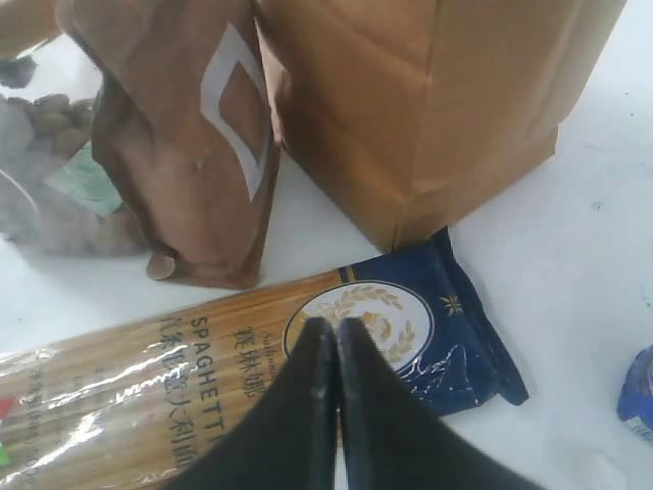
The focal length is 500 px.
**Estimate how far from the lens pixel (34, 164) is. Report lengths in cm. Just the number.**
24.6

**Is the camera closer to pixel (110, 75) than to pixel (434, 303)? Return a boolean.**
true

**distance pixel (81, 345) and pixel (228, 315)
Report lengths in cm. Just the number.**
7.3

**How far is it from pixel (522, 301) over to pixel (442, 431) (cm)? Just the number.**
23.6

